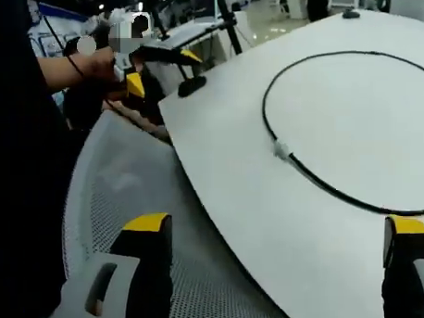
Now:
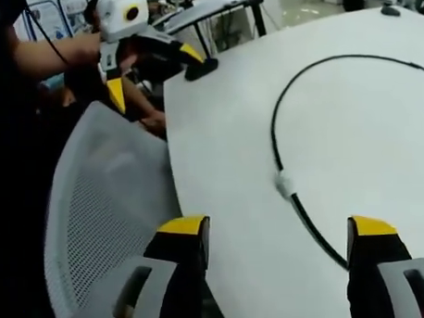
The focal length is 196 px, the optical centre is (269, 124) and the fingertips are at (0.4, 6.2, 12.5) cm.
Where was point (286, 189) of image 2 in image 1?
[285, 153]
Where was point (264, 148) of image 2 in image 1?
[260, 133]
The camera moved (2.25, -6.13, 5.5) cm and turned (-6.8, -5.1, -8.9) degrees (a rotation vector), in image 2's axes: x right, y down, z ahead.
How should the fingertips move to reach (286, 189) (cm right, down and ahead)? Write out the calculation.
Same point in image 1: (285, 153)
Lens distortion: small
With the camera's turn undone = (285, 153) rotated by (6.8, 5.1, 8.9) degrees = (300, 133)
Shift in y = 133 - 189 = -56 px
Pixels from centre = 133 - 124 = 9 px
Depth = (focal length · move down - pixels from centre · move ahead) / shift = (196 · (-6.13) - 9 · 5.5) / (-56) = (-1201.48 - 49.5) / (-56) = -1250.98 / (-56) = 22.3 cm
Right of the camera ≈ 2.0 cm
Down from the camera ≈ 7.7 cm
From the fingertips = (right, down, depth) - fingertips = (2.0, 7.7, 22.3) - (0.4, 6.2, 12.5) = (1.6, 1.5, 9.8) cm
Would closing now pinch that exact spot? no
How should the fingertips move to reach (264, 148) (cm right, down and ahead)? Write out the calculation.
Same point in image 1: (260, 133)
Lens distortion: small
With the camera's turn undone = (260, 133) rotated by (6.8, 5.1, 8.9) degrees = (278, 110)
Shift in y = 110 - 148 = -38 px
Pixels from centre = 110 - 124 = -14 px
Depth = (focal length · move down - pixels from centre · move ahead) / shift = (196 · (-6.13) - (-14) · 5.5) / (-38) = (-1201.48 - (-77)) / (-38) = -1124.48 / (-38) = 29.6 cm
Right of the camera = (x - centre x) · depth / focal length = (264 - 269) · 29.6 / 196 = -0.8 cm
Down from the camera = (y - centre y) · depth / focal length = (148 - 124) · 29.6 / 196 = 3.6 cm
From the fingertips = (right, down, depth) - fingertips = (-0.8, 3.6, 29.6) - (0.4, 6.2, 12.5) = (-1.2, -2.6, 17.1) cm
Would closing now pinch that exact spot? no
